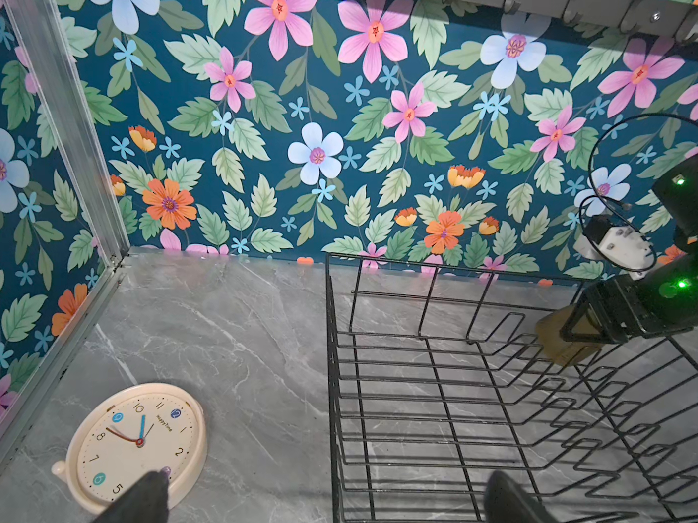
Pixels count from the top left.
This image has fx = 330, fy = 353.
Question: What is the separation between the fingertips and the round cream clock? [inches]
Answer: roughly 12.8 inches

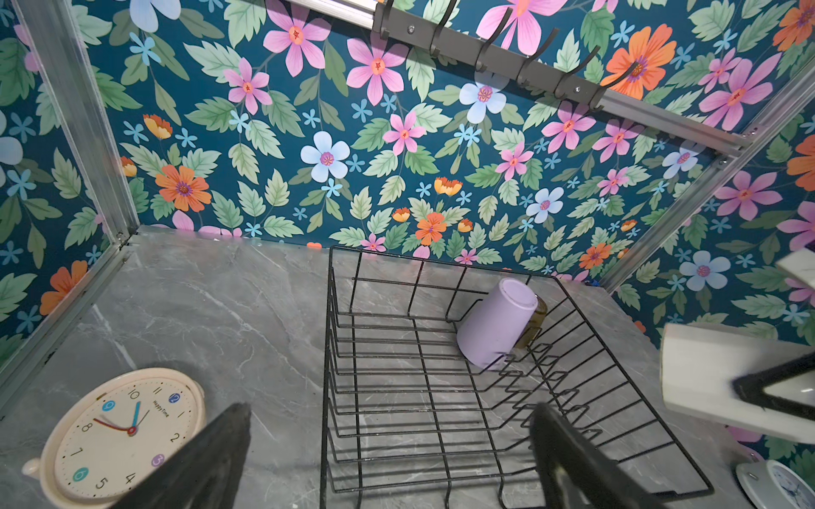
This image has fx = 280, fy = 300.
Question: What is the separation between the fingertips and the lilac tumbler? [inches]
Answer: roughly 14.8 inches

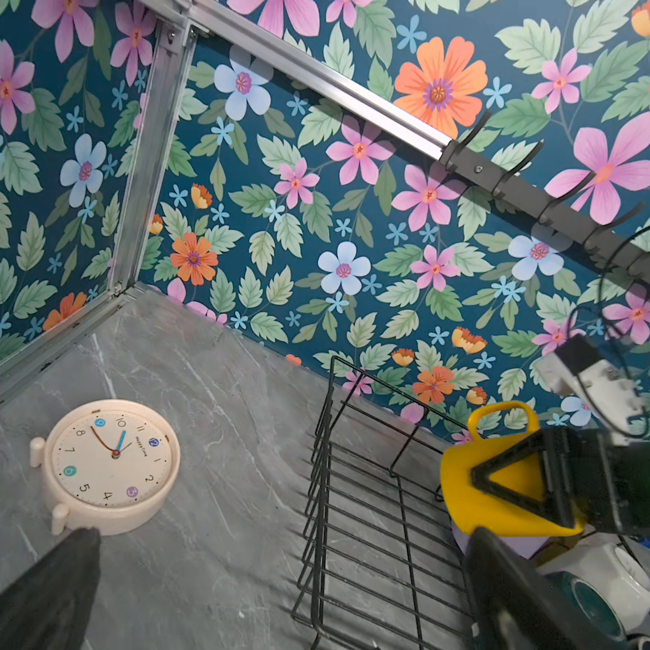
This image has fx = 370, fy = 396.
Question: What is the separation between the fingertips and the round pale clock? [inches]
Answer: roughly 12.8 inches

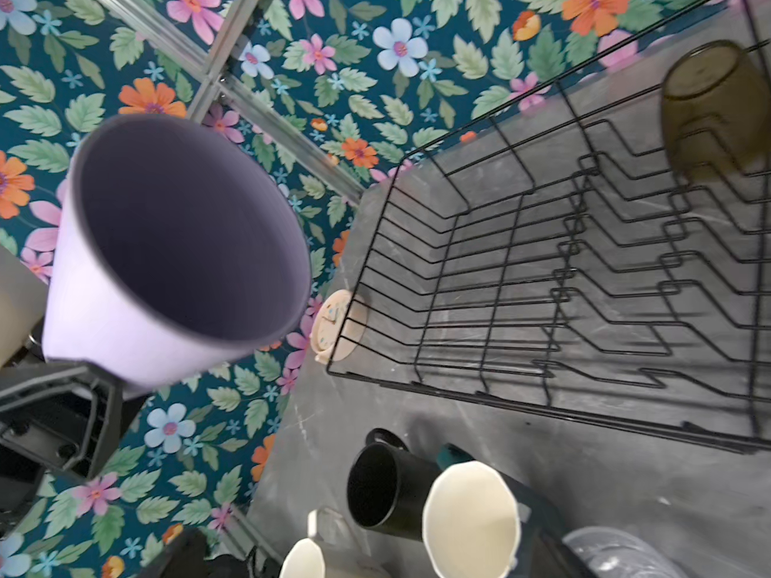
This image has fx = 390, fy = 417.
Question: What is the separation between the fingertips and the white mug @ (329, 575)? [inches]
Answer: roughly 13.4 inches

